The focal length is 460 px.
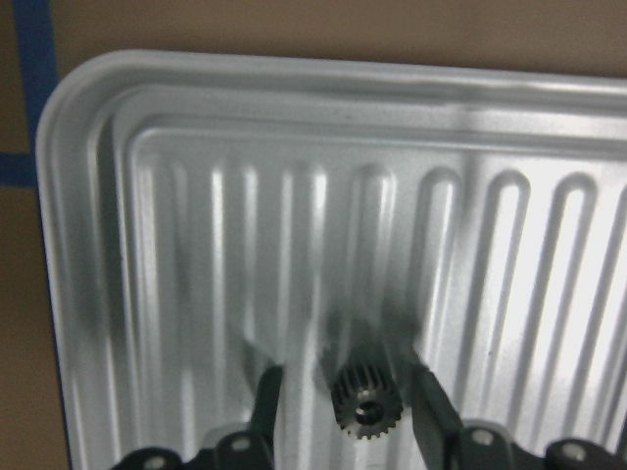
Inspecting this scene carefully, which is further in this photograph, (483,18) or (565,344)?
(565,344)

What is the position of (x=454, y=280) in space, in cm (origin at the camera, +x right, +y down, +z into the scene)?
(4.5, 1.5, 15.0)

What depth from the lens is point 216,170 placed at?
0.448 feet

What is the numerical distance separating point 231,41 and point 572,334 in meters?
0.15

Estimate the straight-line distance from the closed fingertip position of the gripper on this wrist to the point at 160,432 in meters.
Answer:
0.07

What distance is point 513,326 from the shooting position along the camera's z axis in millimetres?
155

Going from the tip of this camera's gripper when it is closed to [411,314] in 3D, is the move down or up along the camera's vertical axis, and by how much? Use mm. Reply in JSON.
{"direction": "up", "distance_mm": 31}

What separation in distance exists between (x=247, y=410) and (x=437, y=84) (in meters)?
0.12

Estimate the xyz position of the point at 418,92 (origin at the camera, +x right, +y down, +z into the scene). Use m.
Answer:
(0.030, -0.041, 0.131)

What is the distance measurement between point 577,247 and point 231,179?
11.2 centimetres

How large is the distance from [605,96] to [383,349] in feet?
0.34

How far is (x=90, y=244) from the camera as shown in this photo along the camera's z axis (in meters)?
0.14

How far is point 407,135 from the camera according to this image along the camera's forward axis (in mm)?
135

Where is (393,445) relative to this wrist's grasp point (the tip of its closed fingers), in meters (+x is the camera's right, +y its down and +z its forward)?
(0.017, 0.020, 0.008)

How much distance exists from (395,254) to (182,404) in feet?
0.30

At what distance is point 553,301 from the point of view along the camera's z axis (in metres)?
0.15

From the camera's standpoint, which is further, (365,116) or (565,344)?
(565,344)

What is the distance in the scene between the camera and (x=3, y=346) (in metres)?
0.15

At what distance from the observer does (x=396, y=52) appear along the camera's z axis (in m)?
0.13

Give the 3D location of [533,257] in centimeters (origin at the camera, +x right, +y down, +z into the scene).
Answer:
(7.1, 0.7, 14.8)

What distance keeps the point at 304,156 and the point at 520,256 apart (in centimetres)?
7.7

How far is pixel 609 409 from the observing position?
165mm

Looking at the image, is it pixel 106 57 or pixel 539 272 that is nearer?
pixel 106 57

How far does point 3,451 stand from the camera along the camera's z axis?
0.546 ft

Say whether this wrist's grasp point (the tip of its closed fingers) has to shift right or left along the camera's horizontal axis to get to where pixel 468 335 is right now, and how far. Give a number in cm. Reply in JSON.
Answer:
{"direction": "right", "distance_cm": 4.1}
